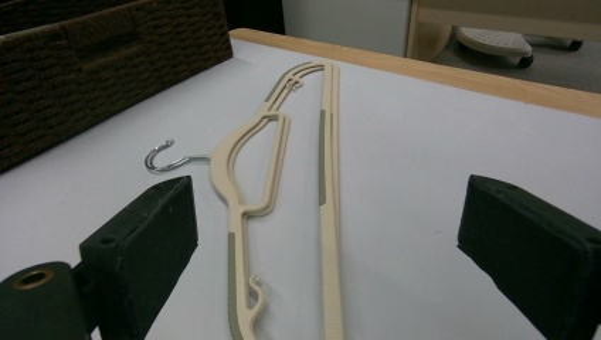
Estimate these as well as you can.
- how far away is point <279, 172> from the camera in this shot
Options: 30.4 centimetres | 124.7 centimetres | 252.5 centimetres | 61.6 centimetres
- 30.4 centimetres
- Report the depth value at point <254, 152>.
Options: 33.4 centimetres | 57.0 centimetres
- 33.4 centimetres
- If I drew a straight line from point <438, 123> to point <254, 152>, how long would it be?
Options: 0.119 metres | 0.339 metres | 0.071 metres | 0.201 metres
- 0.201 metres
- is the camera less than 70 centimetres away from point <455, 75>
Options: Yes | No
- Yes
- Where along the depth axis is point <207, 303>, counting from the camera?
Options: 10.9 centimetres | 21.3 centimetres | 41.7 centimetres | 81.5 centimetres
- 21.3 centimetres
